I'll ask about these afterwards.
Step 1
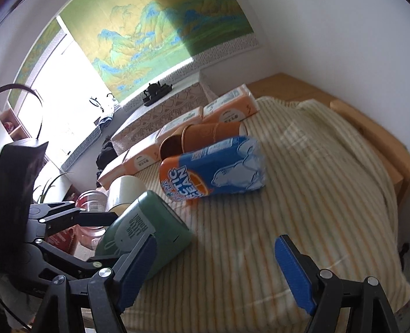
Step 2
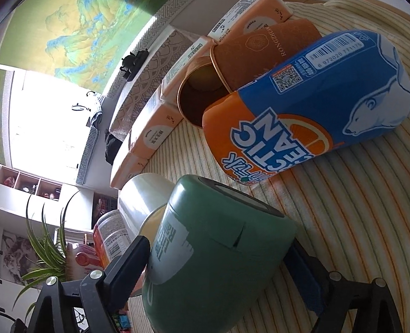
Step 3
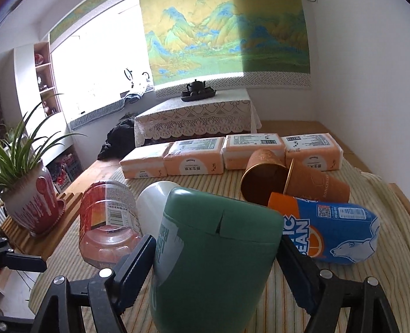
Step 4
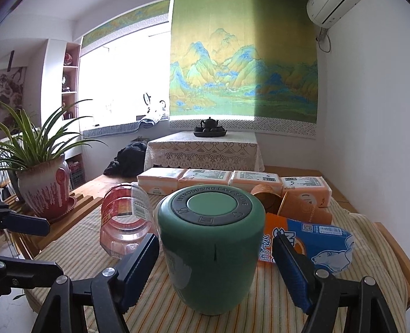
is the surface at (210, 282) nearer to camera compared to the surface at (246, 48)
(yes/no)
yes
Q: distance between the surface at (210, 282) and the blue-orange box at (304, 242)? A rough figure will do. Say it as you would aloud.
thirteen centimetres
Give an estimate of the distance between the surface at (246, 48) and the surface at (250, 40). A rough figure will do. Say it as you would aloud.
ten centimetres
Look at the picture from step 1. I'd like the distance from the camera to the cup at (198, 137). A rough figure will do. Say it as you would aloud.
twenty-six centimetres
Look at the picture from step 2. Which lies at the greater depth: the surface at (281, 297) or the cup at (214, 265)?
the surface at (281, 297)
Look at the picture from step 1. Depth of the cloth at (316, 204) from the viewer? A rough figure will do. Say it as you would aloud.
fifteen centimetres
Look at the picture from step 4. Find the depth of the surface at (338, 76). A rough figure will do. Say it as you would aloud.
one hundred six centimetres
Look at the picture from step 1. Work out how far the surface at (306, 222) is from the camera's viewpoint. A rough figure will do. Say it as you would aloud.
fourteen centimetres
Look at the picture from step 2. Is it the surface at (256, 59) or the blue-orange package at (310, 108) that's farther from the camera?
the surface at (256, 59)
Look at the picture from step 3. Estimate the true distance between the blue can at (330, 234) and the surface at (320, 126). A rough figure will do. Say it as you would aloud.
one hundred sixty-one centimetres
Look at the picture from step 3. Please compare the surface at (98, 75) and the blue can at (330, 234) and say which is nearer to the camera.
the blue can at (330, 234)
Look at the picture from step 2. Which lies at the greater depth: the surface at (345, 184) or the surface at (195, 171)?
the surface at (195, 171)
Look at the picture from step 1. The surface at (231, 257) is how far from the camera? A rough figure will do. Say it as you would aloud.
sixteen centimetres
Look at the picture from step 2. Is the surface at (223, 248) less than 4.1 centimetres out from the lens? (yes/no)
no
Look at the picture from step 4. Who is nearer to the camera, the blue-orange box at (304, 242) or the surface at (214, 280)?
the surface at (214, 280)
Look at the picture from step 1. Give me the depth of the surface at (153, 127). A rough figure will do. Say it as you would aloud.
one hundred ten centimetres
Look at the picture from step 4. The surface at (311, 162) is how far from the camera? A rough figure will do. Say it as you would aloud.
one hundred sixty centimetres
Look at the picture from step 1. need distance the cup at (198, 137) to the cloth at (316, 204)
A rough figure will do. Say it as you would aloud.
eighteen centimetres
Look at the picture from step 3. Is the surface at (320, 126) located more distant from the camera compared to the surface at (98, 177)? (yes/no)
yes
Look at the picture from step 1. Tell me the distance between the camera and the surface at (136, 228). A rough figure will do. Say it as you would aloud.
sixteen centimetres
